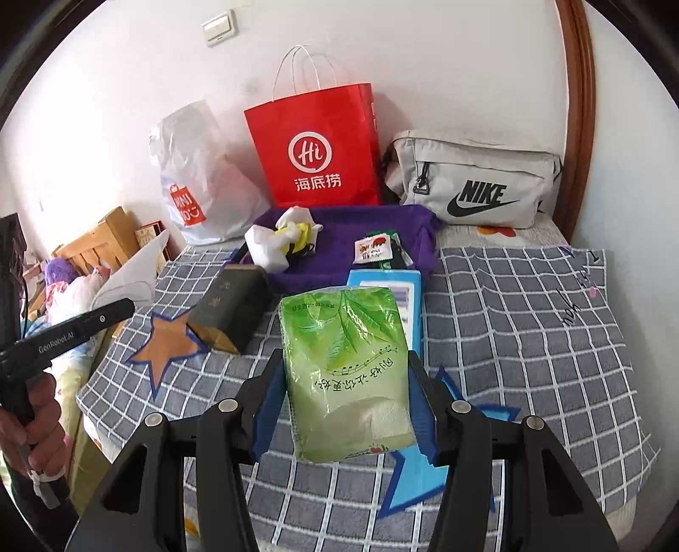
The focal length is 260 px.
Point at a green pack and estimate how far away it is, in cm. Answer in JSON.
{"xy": [345, 349], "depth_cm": 10.5}
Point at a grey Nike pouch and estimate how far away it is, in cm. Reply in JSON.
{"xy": [465, 181], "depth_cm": 40.2}
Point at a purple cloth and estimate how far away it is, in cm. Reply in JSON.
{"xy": [326, 267], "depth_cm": 42.5}
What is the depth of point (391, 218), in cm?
47.8
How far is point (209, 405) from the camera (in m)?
0.28
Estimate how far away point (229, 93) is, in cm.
44.8
